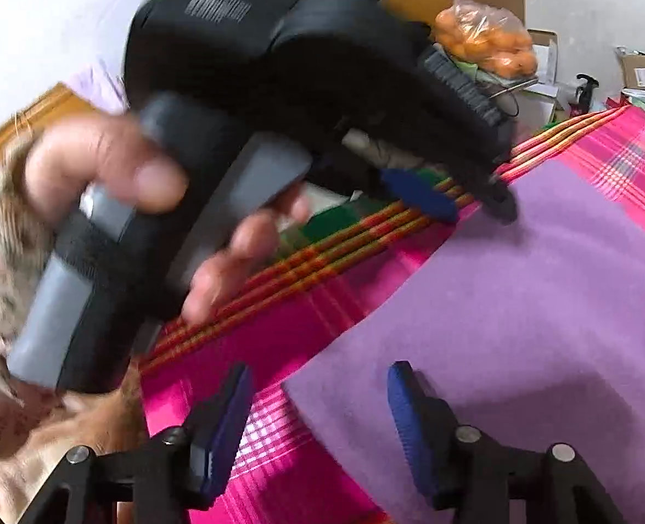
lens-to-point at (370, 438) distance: 11.5 cm
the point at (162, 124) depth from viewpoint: 8.1 cm
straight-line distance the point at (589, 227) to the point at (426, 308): 10.9 cm
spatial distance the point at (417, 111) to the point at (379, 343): 9.4 cm
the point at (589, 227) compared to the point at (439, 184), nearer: the point at (589, 227)
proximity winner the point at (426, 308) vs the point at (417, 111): the point at (417, 111)
